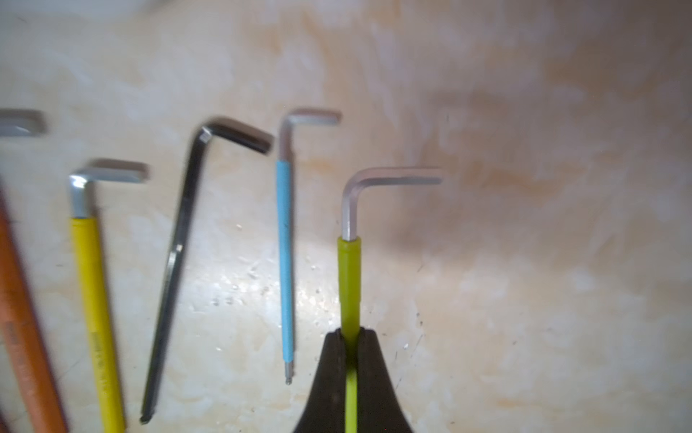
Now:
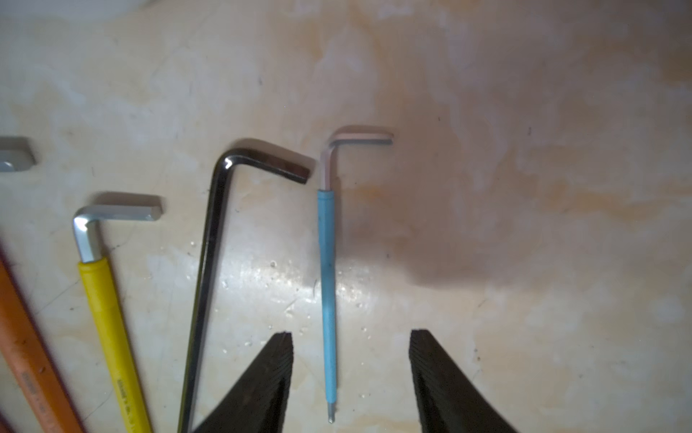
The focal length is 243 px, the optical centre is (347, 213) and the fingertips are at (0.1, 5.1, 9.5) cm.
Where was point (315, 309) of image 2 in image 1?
[275, 270]
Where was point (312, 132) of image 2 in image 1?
[273, 113]
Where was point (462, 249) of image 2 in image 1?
[400, 217]
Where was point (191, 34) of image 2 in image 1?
[180, 33]
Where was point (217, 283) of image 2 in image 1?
[190, 243]
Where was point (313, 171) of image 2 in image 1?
[272, 144]
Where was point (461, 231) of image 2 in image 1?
[398, 201]
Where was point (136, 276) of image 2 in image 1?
[119, 236]
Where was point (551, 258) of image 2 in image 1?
[476, 228]
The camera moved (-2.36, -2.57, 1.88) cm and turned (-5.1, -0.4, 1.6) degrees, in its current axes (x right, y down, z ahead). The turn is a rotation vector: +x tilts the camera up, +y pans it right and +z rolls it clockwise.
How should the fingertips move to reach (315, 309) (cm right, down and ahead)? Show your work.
Same point in image 1: (275, 270)
Lens distortion: small
Without the rotation = (275, 270) rotated by (5.1, 0.4, -1.6) degrees = (279, 249)
Parallax in y = 249 - 309 = -60 px
Pixels from centre = 249 - 213 = 36 px
Depth = (focal length · move down - pixels from centre · move ahead) / parallax = (243 · (-2.57) - 36 · 1.88) / (-60) = (-624.51 - 67.68) / (-60) = -692.19 / (-60) = 11.5 cm
Right of the camera ≈ -1.5 cm
Down from the camera ≈ 4.3 cm
Offset = (right, down, depth) - fingertips = (-1.5, 4.3, 11.5) - (0.1, 5.1, 9.5) = (-1.6, -0.8, 2.0) cm
Between the fingers? no
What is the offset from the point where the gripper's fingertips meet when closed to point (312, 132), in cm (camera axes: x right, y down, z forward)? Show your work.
Same point in image 1: (273, 113)
Lens distortion: small
Without the rotation = (273, 113) rotated by (5.1, 0.4, -1.6) degrees = (269, 89)
Parallax in x = 269 - 312 = -43 px
Pixels from centre = 269 - 347 = -78 px
Depth = (focal length · move right - pixels from centre · move ahead) / parallax = (243 · (-2.36) - (-78) · 1.88) / (-43) = (-573.48 - (-146.64)) / (-43) = -426.84 / (-43) = 9.9 cm
Right of the camera ≈ -1.4 cm
Down from the camera ≈ -3.1 cm
Offset = (right, down, depth) - fingertips = (-1.4, -3.1, 9.9) - (0.1, 5.1, 9.5) = (-1.5, -8.2, 0.4) cm
Between the fingers? no
